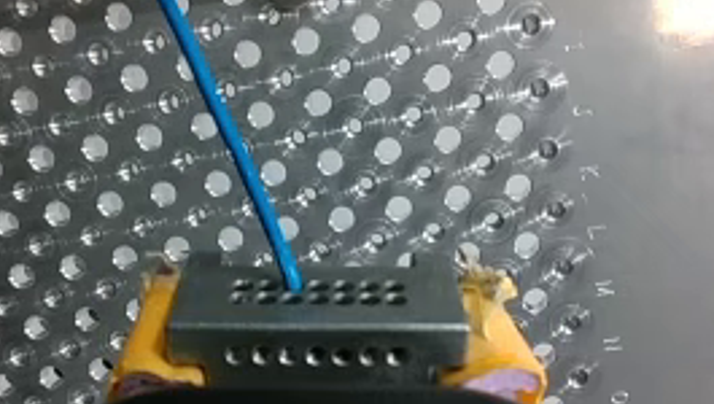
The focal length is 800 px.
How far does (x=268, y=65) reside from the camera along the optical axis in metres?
0.271

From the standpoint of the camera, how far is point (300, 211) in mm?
280

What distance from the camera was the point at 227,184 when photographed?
0.280m

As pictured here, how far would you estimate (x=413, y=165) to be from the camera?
274 mm

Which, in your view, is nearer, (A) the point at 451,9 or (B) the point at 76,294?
(A) the point at 451,9

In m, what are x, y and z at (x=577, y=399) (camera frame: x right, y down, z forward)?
(0.078, 0.070, 0.287)

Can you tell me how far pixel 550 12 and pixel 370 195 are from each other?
0.267 feet

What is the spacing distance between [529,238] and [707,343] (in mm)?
71

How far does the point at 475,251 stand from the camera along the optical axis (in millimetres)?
279

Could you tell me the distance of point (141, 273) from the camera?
28.8 centimetres

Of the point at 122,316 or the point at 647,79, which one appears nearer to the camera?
the point at 647,79

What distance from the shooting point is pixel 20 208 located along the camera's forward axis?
0.940 feet

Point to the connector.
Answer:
(311,319)

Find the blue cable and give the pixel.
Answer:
[224,125]

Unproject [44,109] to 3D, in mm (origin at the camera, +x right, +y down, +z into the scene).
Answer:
(-109, -32, 279)

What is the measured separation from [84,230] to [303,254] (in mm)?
80

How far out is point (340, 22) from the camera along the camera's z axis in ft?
0.876

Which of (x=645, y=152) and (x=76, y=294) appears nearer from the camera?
(x=645, y=152)

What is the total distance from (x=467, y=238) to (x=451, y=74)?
0.055 m
